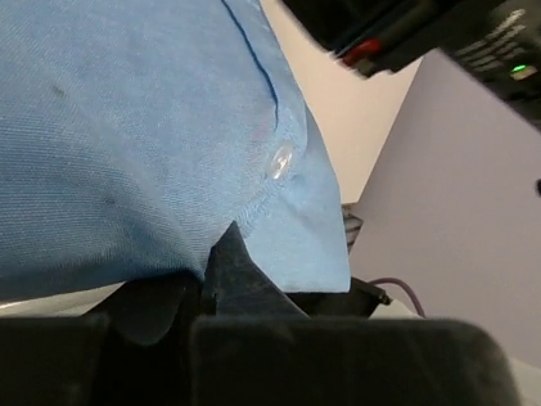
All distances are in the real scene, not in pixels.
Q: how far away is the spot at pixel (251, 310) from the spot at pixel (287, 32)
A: Just about 14.6 inches.
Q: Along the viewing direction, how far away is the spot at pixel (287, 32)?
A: Its depth is about 16.4 inches.
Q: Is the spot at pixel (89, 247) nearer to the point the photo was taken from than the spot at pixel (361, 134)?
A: yes
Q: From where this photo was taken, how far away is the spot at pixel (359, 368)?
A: The camera is 1.3 inches from the spot at pixel (359, 368).
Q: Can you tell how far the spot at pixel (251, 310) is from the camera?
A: Close to 3.2 inches.
